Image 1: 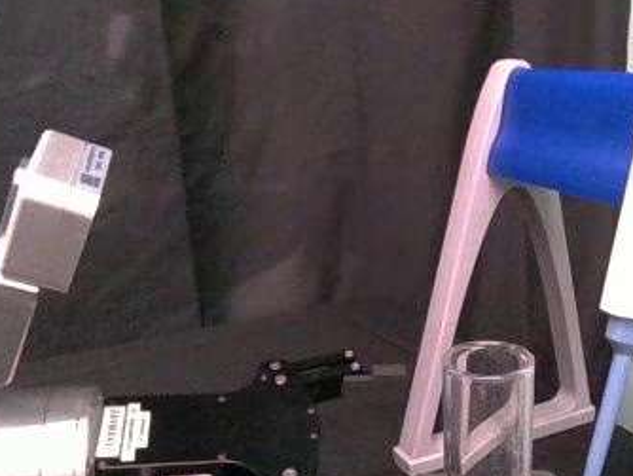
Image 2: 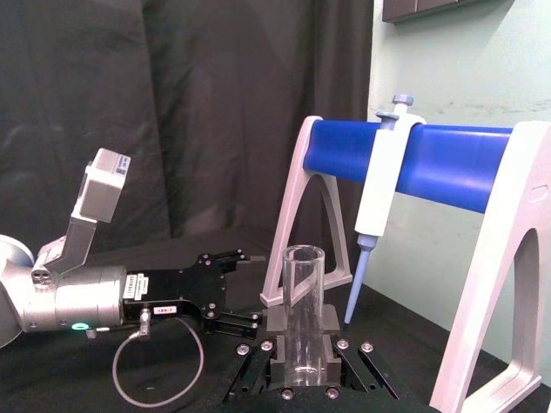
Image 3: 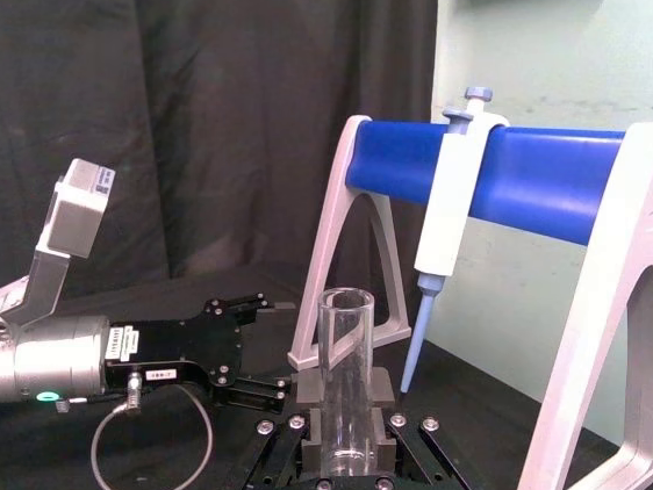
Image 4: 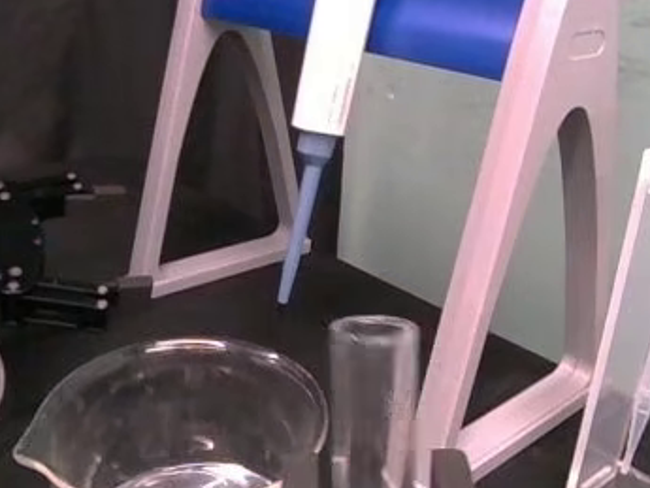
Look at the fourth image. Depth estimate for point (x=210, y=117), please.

The camera is 93.3 centimeters from point (x=210, y=117).

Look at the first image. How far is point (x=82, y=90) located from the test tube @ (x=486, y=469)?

I get 63.3 centimeters.

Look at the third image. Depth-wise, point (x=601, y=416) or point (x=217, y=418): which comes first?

That's point (x=217, y=418).

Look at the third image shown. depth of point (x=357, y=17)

Approximately 77.5 centimeters.

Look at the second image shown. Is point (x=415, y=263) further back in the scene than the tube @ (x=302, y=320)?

Yes.

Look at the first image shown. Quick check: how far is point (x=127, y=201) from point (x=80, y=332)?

~13.9 centimeters

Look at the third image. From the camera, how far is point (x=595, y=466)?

Point (x=595, y=466) sits about 39.3 centimeters away.

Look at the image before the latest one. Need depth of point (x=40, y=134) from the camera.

Looks like 60.3 centimeters.

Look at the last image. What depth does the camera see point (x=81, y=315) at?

37.4 centimeters from the camera.

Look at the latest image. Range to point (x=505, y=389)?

Approximately 48.2 centimeters.

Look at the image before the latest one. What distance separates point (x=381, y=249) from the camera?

Approximately 55.7 centimeters.

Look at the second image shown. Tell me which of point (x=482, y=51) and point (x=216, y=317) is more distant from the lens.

I think point (x=482, y=51).

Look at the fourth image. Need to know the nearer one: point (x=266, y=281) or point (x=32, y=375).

That's point (x=32, y=375).

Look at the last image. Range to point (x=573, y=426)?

I'd say 44.8 centimeters.

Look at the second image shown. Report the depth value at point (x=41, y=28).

It's about 55.9 centimeters away.

